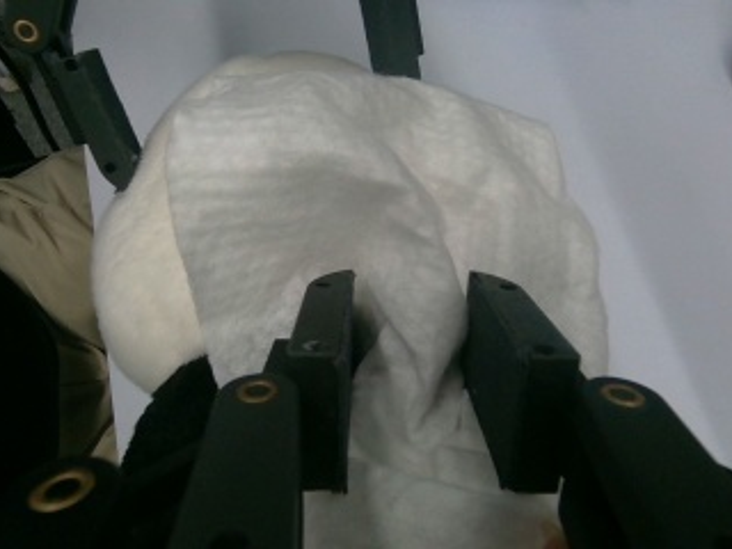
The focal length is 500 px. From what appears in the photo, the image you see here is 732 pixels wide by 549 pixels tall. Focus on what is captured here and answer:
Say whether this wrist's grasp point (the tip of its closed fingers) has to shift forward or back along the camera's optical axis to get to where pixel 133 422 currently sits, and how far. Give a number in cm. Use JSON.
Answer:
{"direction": "forward", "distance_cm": 9.5}

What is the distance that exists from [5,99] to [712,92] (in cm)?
125.8

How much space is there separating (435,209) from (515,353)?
0.131 ft

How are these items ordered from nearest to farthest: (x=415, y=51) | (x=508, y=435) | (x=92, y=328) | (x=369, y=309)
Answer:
(x=508, y=435) < (x=369, y=309) < (x=415, y=51) < (x=92, y=328)

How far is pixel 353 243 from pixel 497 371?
37mm

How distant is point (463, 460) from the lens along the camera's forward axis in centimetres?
8.9

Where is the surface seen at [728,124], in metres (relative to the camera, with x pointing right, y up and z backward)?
(0.188, 0.078, -0.257)

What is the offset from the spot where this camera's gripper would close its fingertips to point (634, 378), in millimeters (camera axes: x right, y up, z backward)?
(109, -39, -103)

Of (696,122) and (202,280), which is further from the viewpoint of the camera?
(696,122)

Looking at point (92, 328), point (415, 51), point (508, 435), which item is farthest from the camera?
point (92, 328)

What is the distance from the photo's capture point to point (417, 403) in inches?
3.47

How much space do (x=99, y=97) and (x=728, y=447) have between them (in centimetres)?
26.4

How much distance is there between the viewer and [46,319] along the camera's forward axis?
1.074 ft

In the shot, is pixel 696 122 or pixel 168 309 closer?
pixel 168 309

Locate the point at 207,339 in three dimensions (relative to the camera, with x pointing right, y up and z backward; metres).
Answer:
(-0.031, -0.013, -0.096)

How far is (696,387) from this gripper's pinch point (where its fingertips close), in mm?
175

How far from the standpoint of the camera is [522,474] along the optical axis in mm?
75

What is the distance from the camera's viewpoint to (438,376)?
0.294 ft

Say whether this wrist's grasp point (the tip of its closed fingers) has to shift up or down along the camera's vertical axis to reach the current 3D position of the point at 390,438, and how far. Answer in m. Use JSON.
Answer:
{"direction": "down", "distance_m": 0.022}

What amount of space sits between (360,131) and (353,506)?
0.070 meters

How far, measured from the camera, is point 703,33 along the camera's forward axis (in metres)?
0.276

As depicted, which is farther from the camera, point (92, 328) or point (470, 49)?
point (92, 328)

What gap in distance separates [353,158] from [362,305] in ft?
0.092

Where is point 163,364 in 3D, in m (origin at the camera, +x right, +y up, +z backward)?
(-0.043, -0.019, -0.104)

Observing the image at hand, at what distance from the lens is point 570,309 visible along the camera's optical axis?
121 mm

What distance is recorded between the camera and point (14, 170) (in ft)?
1.487

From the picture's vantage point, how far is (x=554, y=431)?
73mm
